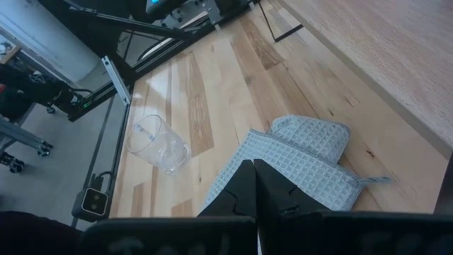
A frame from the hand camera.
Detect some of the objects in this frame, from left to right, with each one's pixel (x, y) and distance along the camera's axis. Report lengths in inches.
1. white cylinder: [28, 21], 127.9 in
2. clear drinking glass: [150, 139], 15.8 in
3. gray oven mitt: [326, 139], 10.2 in
4. gray oven mitt: [330, 184], 9.2 in

